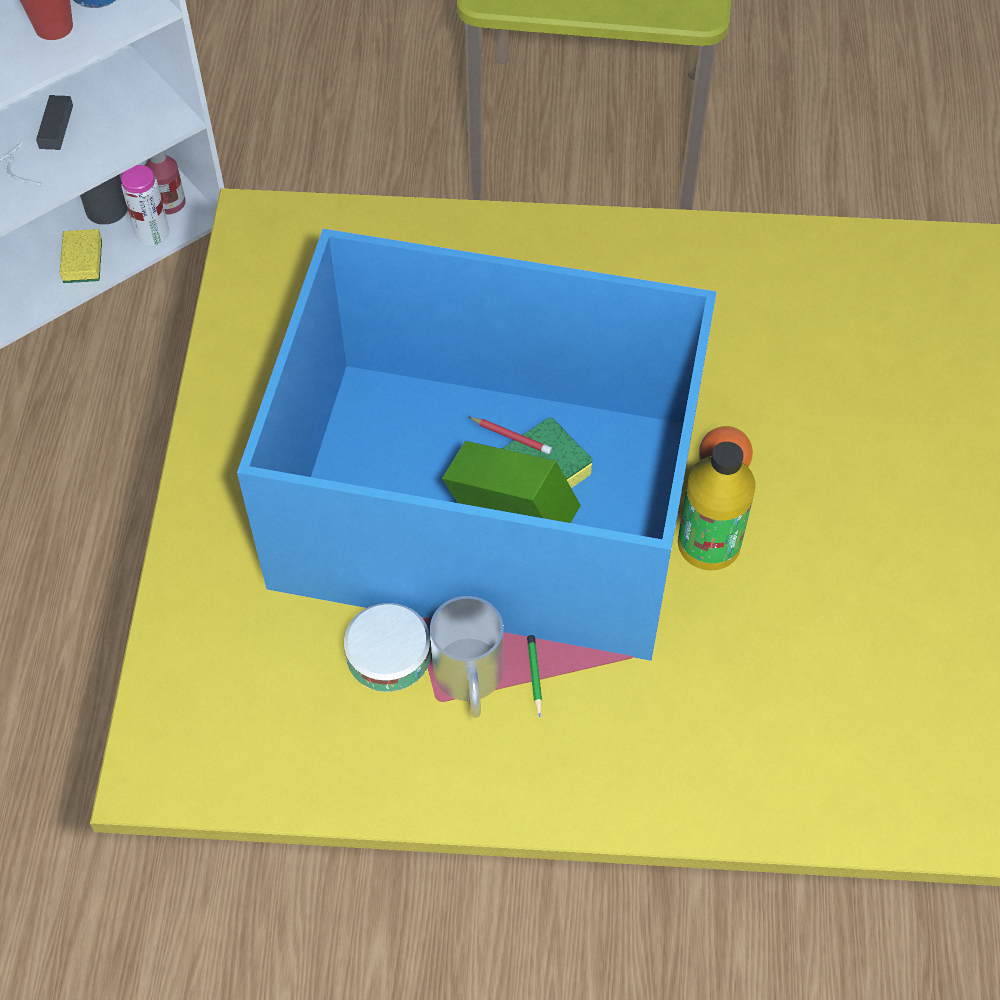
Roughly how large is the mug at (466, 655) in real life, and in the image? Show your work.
True span: about 10.5 cm
Edge pixels: (466, 596), (466, 700)
Span in pixels = 700 - 596 = 104 px
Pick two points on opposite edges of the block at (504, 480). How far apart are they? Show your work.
True span: about 13.1 cm
Edge pixels: (448, 468), (576, 497)
Span in pixels = sqrt((576 - 448)^2 + (497 - 468)^2) = 131 px
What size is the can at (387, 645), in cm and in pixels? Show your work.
True span: about 8.8 cm
Edge pixels: (387, 603), (387, 691)
Span in pixels = 691 - 603 = 88 px
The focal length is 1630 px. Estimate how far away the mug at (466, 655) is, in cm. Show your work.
Distance from the camera = focal length * true span / span in pixels = 1630 * 10.5 / 104 = 164.6 cm
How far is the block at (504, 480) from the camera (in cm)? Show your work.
Distance from the camera = focal length * true span / span in pixels = 1630 * 13.1 / 131 = 163.0 cm
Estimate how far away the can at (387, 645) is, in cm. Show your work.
Distance from the camera = focal length * true span / span in pixels = 1630 * 8.8 / 88 = 163.0 cm
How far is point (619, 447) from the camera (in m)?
1.763
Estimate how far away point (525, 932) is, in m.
2.280
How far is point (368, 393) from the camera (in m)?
1.802
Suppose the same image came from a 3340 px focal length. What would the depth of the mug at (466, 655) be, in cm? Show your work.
Distance from the camera = focal length * true span / span in pixels = 3340 * 10.5 / 104 = 337.2 cm
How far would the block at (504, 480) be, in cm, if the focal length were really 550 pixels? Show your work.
Distance from the camera = focal length * true span / span in pixels = 550 * 13.1 / 131 = 55.0 cm
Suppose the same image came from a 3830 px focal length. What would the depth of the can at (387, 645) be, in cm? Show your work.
Distance from the camera = focal length * true span / span in pixels = 3830 * 8.8 / 88 = 383.0 cm
